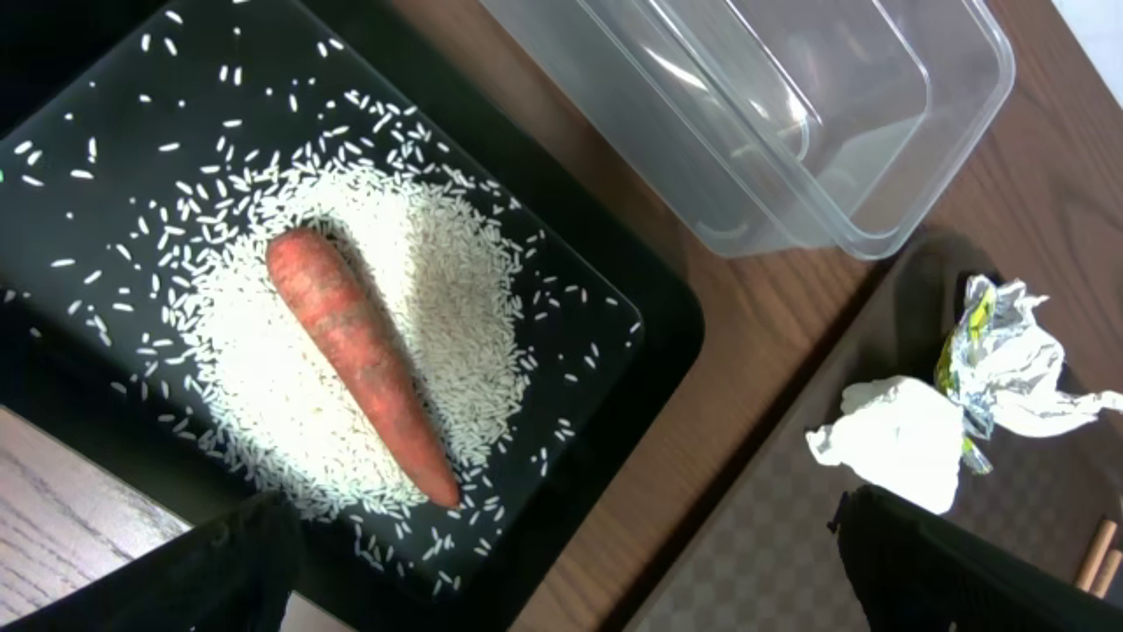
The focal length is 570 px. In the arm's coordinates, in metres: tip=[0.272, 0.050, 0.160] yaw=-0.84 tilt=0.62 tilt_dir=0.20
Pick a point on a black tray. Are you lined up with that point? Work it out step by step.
Black tray: at (60, 371)
Spot straight below the gripper: (434, 416)
Error right in the picture ≈ -0.136 m
Error up in the picture ≈ 0.019 m
Picture right, in the arm's axes = (cos(yaw), sin(yaw)) = (cos(-0.84), sin(-0.84)) = (0.667, -0.745)
Picture up, in the arm's axes = (-sin(yaw), cos(yaw)) = (0.745, 0.667)
Move = error right × picture right + error up × picture up = -0.136 × (0.667, -0.745) + 0.019 × (0.745, 0.667) = (-0.077, 0.114) m
Goal = tip + move = (0.272, 0.050) + (-0.077, 0.114) = (0.195, 0.164) m
Length of the move = √((-0.077)² + 0.114²) = 0.138 m
Lined up (within 0.02 m)? 0.138 ≥ 0.02, so no
